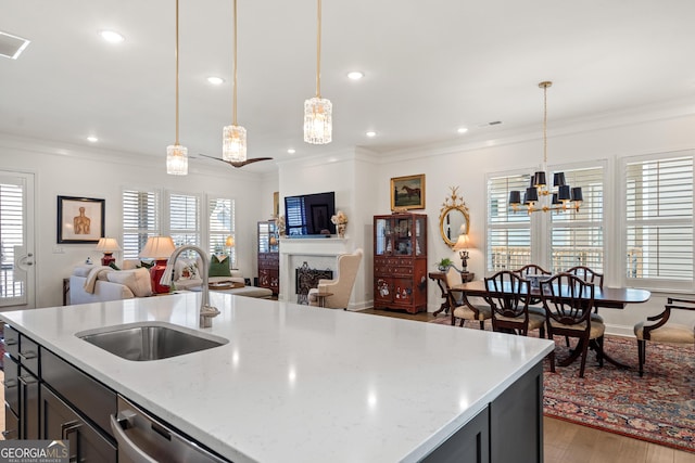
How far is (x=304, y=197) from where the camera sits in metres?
7.65

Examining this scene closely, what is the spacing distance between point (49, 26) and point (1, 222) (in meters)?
4.35

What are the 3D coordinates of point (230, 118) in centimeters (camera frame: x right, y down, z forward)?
(-153, -148, 536)

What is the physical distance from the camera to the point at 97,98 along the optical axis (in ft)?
15.0

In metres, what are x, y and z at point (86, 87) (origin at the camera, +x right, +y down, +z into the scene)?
(-2.71, -1.50, 4.25)

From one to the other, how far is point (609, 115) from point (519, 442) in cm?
525

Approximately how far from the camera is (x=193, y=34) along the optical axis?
3.18 meters

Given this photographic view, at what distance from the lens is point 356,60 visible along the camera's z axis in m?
3.65

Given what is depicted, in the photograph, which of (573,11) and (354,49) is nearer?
(573,11)

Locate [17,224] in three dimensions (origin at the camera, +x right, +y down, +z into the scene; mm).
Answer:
(-4957, -98, 6164)

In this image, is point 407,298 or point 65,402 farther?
point 407,298

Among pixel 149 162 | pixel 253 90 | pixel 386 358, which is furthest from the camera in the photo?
pixel 149 162

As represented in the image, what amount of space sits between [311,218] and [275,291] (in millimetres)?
2079

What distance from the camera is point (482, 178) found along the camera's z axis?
248 inches

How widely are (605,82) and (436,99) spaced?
5.57ft

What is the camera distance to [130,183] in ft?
24.5

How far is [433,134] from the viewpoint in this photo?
245 inches

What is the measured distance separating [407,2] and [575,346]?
3907 millimetres

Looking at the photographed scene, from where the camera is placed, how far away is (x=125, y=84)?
13.7ft

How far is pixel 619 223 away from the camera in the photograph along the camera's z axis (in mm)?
5125

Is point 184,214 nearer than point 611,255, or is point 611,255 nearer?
point 611,255

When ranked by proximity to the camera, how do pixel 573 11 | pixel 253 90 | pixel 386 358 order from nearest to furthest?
pixel 386 358 → pixel 573 11 → pixel 253 90

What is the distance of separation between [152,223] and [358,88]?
17.3 feet
